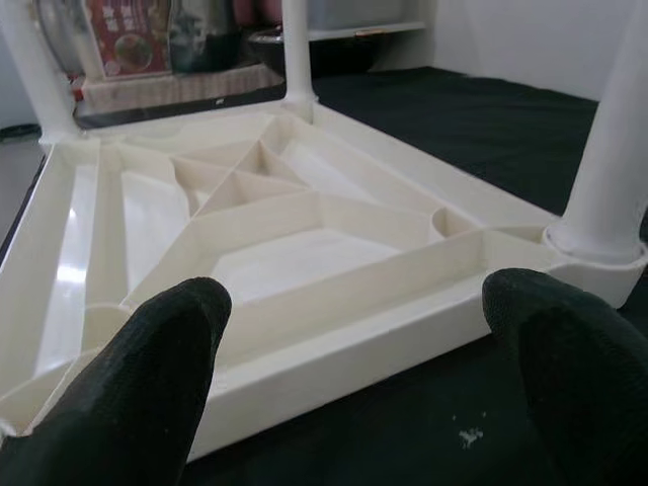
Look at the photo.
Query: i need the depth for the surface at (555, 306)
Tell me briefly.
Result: About 7.7 centimeters.
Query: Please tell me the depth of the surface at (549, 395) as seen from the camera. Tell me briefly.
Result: 7.8 centimeters or so.
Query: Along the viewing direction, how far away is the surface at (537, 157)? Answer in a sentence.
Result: I'd estimate 44.7 centimeters.
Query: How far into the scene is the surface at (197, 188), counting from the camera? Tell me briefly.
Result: About 40.0 centimeters from the camera.
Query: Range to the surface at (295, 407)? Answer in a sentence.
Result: I'd say 18.2 centimeters.
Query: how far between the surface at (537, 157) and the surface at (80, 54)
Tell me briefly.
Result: approx 109.0 centimeters
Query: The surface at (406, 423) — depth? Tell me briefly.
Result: Maybe 18.0 centimeters.
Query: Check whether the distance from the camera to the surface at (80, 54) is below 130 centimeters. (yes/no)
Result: yes
